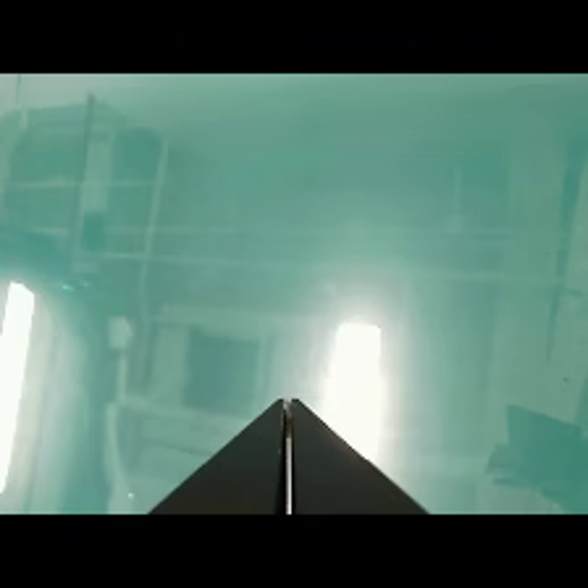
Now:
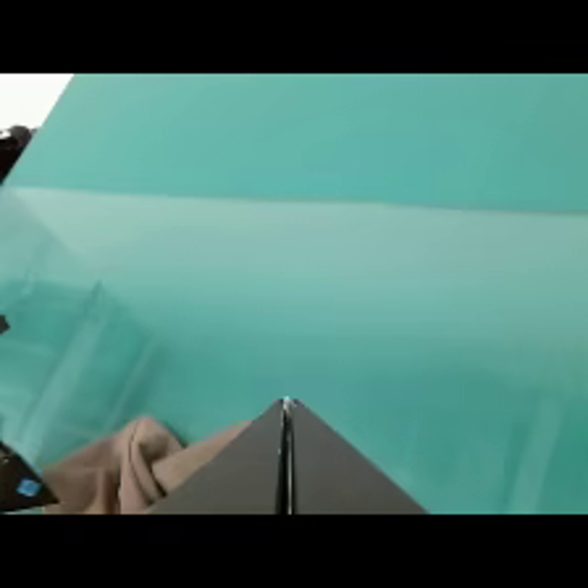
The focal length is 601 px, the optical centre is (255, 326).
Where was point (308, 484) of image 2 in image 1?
on the gripper
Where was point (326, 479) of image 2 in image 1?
on the gripper
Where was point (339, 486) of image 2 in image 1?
on the gripper
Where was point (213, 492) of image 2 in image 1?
on the gripper
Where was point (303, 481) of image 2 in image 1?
on the gripper
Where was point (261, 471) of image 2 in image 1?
on the gripper
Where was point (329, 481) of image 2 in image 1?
on the gripper
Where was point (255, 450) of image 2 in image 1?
on the gripper
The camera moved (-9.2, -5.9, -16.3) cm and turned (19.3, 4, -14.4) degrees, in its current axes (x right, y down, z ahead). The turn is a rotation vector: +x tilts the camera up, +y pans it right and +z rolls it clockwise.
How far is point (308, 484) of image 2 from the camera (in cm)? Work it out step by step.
In image 1: it moves with the camera, so can't triangulate
Estimated depth ≈ 12.0 cm
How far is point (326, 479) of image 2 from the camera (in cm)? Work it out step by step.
In image 1: it moves with the camera, so can't triangulate
Estimated depth ≈ 11.5 cm
